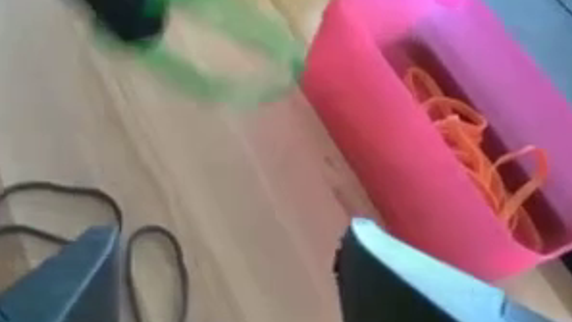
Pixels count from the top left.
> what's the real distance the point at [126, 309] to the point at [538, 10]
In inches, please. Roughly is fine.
109 inches
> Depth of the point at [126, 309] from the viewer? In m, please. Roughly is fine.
0.27 metres
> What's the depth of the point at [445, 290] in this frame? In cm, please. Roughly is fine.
8 centimetres
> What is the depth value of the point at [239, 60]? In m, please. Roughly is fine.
0.40 metres
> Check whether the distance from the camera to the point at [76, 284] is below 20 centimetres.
yes
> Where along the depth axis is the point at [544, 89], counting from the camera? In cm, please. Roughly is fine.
42 centimetres
